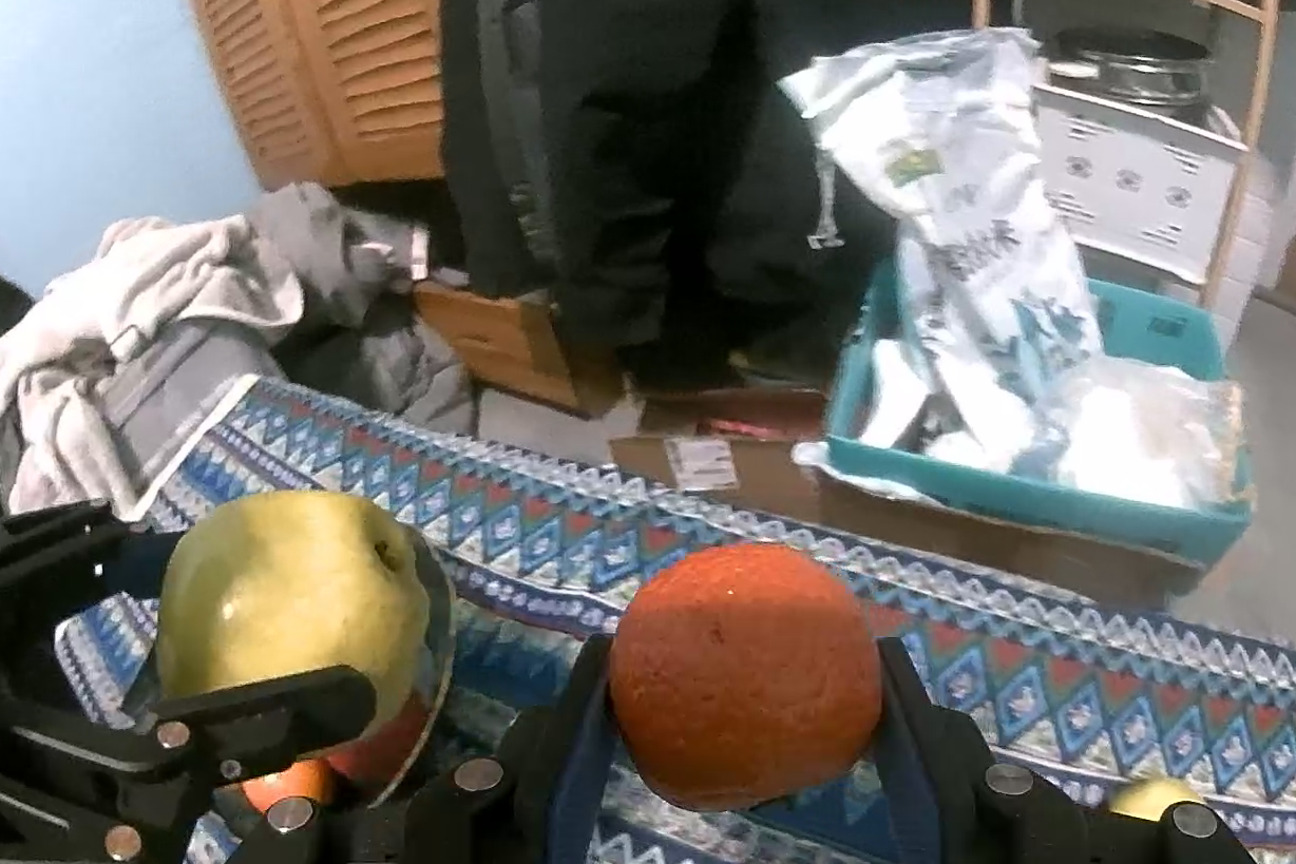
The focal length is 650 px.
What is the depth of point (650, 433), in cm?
86.3
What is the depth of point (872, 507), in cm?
50.5
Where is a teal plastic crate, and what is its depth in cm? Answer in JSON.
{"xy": [1141, 325], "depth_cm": 54.7}
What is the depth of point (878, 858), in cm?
28.6
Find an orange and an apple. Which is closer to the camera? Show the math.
Orange: pixel (743, 658), depth ≈ 9.1 cm
Apple: pixel (285, 582), depth ≈ 11.4 cm
Comparison: 9.1 < 11.4
Closer: orange
